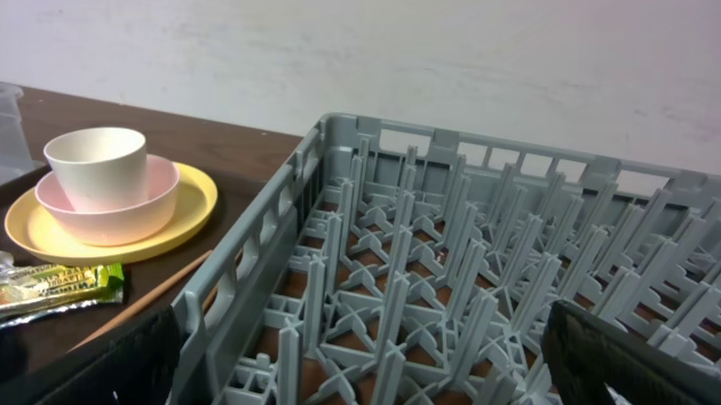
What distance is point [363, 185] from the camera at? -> 46.0 centimeters
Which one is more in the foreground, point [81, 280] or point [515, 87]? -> Point [81, 280]
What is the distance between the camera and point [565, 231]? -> 38.4 centimeters
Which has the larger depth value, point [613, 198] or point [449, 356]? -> Point [613, 198]
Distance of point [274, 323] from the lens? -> 29.0 centimeters
